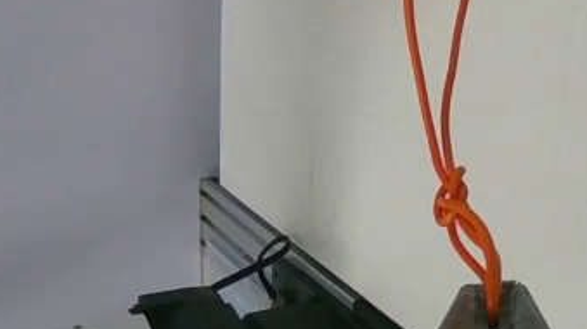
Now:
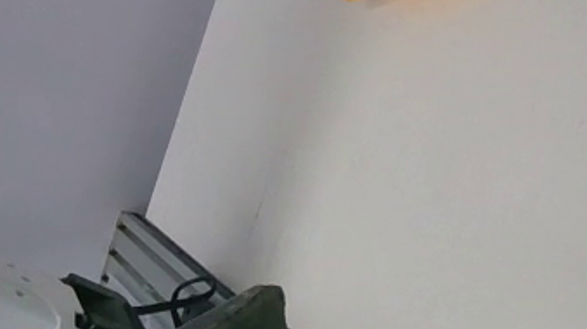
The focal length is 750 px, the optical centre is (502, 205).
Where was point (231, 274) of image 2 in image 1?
[303, 237]
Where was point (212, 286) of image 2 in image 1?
[286, 244]
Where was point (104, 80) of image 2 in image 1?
[143, 63]
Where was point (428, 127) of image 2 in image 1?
[442, 80]
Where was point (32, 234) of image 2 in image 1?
[126, 220]
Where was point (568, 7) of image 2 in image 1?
out of view
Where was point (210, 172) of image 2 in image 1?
[261, 137]
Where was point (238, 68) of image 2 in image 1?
[259, 28]
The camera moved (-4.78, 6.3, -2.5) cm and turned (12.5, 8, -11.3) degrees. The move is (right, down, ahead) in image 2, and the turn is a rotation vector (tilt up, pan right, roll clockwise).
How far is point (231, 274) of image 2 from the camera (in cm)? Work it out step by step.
In image 1: (303, 237)
Lens distortion: small
Without the rotation = (303, 237) rotated by (-12.5, -8, 11.3) degrees = (159, 356)
Shift in y = 356 - 274 = 82 px
Pixels from centre = 356 - 205 = 151 px
Depth = (focal length * move down - pixels from centre * move ahead) / shift = (750 * 6.3 - 151 * (-2.5)) / 82 = (4725 - (-377.5)) / 82 = 5102.5 / 82 = 62.2 cm
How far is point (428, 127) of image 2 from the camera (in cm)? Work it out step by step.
In image 1: (442, 80)
Lens distortion: small
Without the rotation = (442, 80) rotated by (-12.5, -8, 11.3) degrees = (346, 223)
Shift in y = 223 - 127 = 96 px
Pixels from centre = 223 - 205 = 18 px
Depth = (focal length * move down - pixels from centre * move ahead) / shift = (750 * 6.3 - 18 * (-2.5)) / 96 = (4725 - (-45)) / 96 = 4770 / 96 = 49.7 cm
